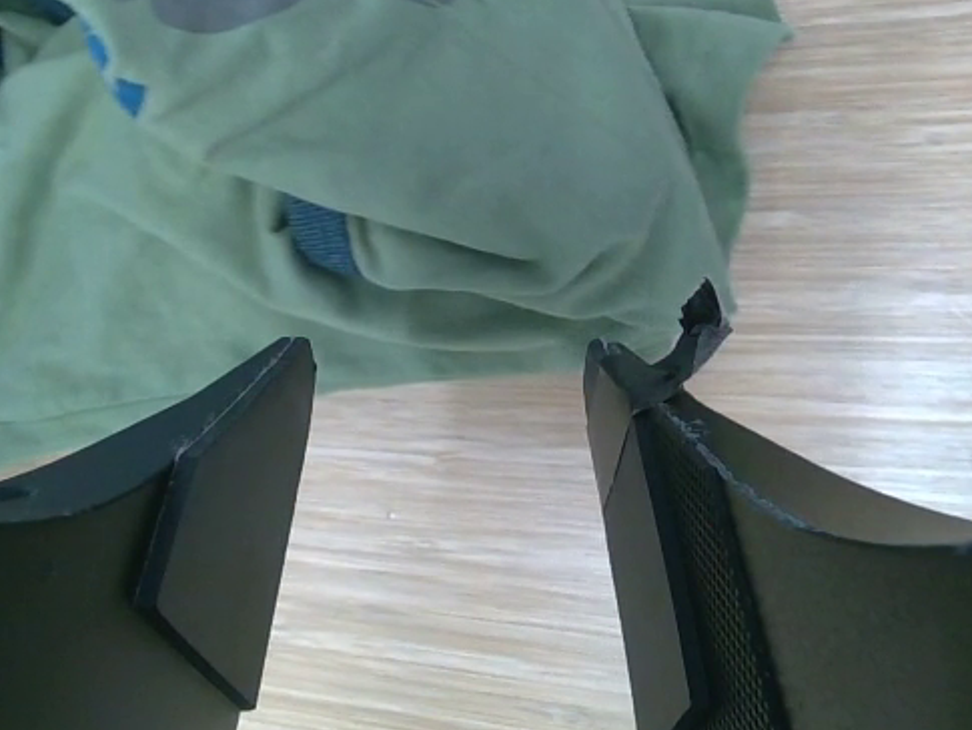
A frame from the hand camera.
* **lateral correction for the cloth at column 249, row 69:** left
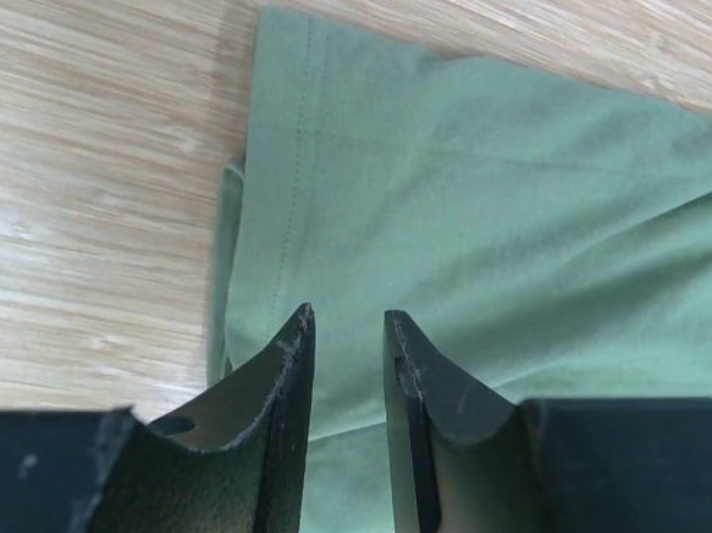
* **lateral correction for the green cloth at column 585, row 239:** right
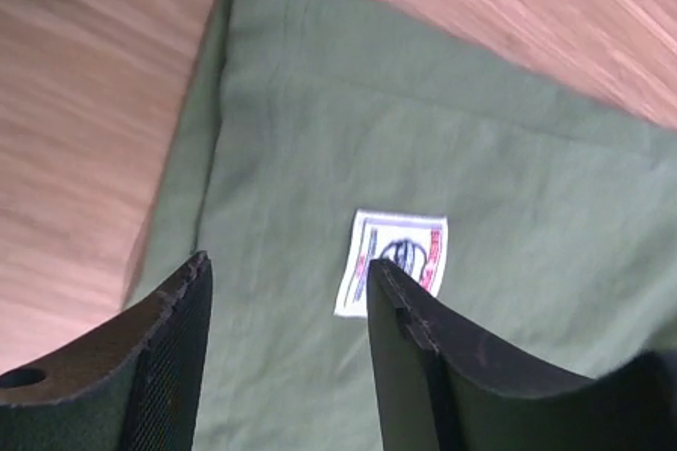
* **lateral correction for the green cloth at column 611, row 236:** right
